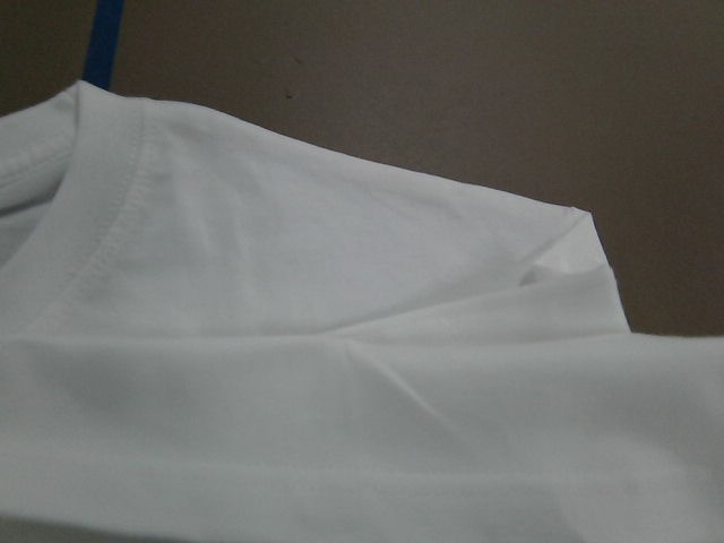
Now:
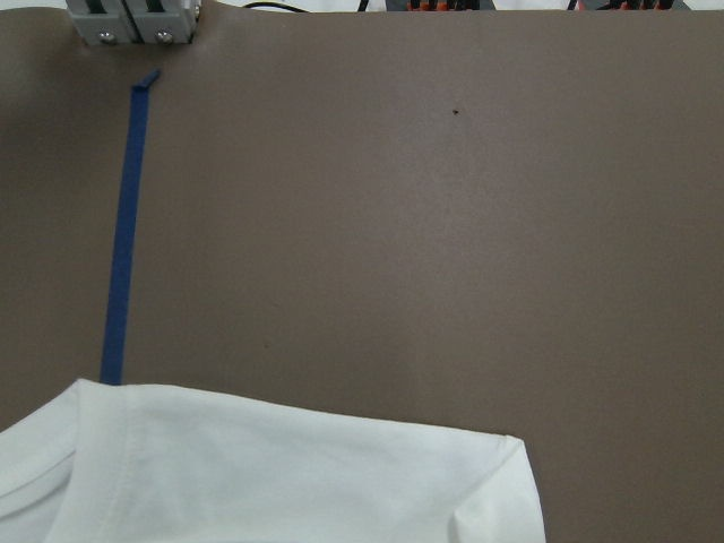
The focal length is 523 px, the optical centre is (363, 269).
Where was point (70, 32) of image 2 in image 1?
out of view
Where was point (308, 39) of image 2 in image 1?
out of view
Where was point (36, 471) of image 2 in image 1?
[14, 172]
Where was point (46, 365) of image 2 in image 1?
[34, 66]
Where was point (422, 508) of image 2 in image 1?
[491, 263]
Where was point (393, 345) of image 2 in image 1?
[449, 115]
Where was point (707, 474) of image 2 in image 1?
out of view
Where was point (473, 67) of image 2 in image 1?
out of view
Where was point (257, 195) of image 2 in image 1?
out of view
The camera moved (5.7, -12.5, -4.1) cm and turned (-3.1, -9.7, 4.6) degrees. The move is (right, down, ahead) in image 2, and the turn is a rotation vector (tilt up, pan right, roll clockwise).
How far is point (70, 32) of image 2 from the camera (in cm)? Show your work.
Same point in image 1: out of view, so can't triangulate
Estimated depth ~ 32.3 cm
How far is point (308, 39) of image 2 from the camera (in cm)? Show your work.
Same point in image 1: out of view, so can't triangulate
Estimated depth ~ 33.1 cm
